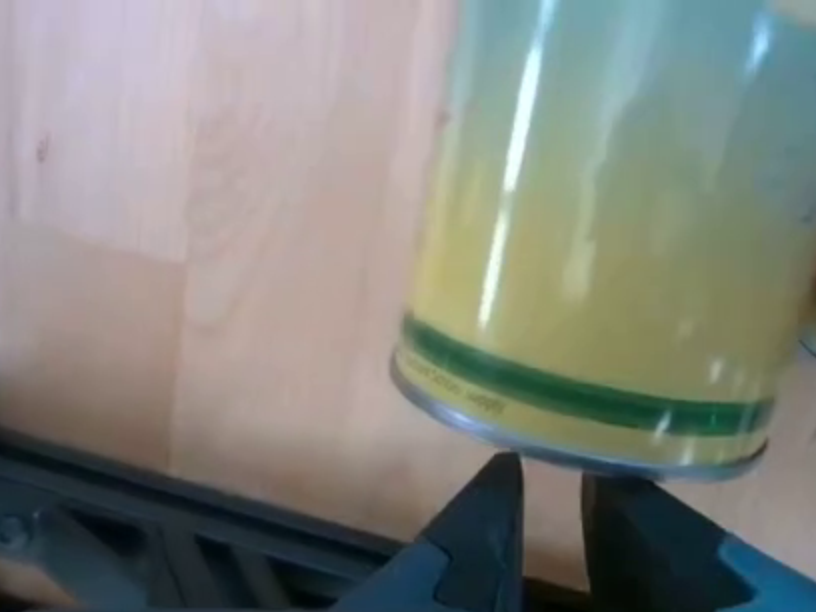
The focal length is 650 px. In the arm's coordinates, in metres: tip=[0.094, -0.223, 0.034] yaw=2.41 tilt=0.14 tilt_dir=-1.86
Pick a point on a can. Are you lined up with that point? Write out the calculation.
Can: pixel (653, 119)
Spot straight below the gripper: (538, 400)
Gap right in the picture ≈ 0.011 m
Gap up in the picture ≈ 0.055 m
Picture right, in the arm's axes = (cos(yaw), sin(yaw)) = (cos(2.41), sin(2.41)) = (-0.744, 0.668)
Picture up, in the arm's axes = (-sin(yaw), cos(yaw)) = (-0.668, -0.744)
Move = gap right × picture right + gap up × picture up = 0.011 × (-0.744, 0.668) + 0.055 × (-0.668, -0.744) = (-0.045, -0.034) m
Goal = tip + move = (0.094, -0.223) + (-0.045, -0.034) = (0.049, -0.257) m
Distance to move = √((-0.045)² + (-0.034)²) = 0.056 m
Lined up (within 0.02 m)? 0.056 ≥ 0.02, so no
